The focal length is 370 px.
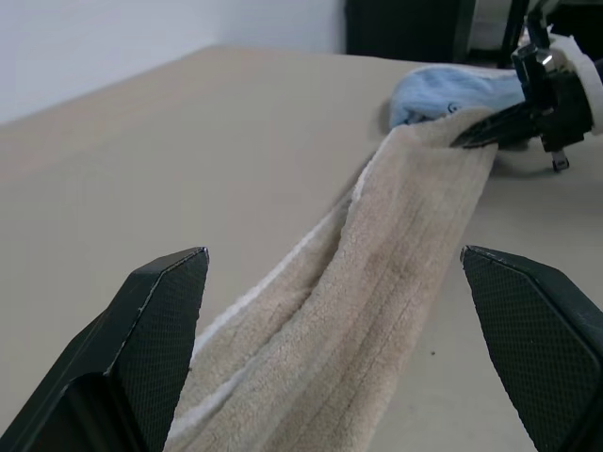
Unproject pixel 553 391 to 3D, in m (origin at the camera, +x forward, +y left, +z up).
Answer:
(0.066, -0.045, -0.029)

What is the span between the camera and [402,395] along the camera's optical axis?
175 mm

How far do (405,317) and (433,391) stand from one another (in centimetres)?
4.0

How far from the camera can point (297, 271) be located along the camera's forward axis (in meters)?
0.243

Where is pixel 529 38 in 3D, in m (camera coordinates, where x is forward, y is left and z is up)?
(0.293, -0.182, 0.153)

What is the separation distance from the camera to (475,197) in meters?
0.283

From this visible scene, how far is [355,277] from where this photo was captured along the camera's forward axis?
221 mm

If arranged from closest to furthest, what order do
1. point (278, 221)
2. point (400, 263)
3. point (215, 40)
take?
point (400, 263) < point (278, 221) < point (215, 40)

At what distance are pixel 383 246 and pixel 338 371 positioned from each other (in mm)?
92

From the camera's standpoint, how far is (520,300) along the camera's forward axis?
0.250 feet

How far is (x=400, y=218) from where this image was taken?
26.3 centimetres

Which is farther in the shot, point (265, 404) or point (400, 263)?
point (400, 263)

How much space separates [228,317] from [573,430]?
0.181m

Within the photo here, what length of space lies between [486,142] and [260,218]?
20.3 centimetres

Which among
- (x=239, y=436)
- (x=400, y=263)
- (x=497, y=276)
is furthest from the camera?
(x=400, y=263)

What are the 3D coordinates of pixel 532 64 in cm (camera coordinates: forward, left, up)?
(28.6, -17.9, 12.8)

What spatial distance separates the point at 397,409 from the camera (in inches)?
6.73

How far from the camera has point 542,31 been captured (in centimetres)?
28.2

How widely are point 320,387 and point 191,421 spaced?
6.1cm

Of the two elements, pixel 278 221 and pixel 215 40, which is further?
pixel 215 40

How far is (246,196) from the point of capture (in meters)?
0.322

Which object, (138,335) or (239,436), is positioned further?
(239,436)
